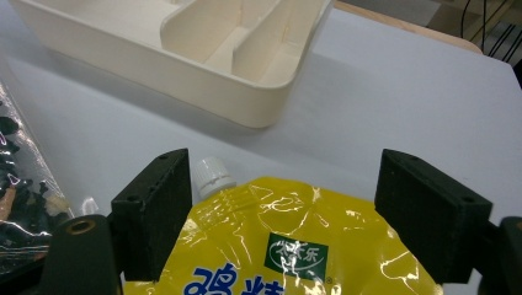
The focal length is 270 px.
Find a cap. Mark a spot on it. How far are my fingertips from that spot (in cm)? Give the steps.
Where the fingertips would meet: at (281, 162), depth ≈ 11.2 cm
Cap: at (211, 172), depth ≈ 14.9 cm
Forward = object depth - fingertip depth = 14.9 - 11.2 = 3.7 cm
Right of the fingertips ≈ -3.6 cm
Down from the fingertips ≈ 0.8 cm
Straight-line distance = sqrt(forward^2 + right^2 + down^2) = sqrt(3.7^2 + (-3.6)^2 + 0.8^2) = 5.2 cm
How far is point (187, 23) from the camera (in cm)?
17.9
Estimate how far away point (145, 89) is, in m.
0.21
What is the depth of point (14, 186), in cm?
15.0
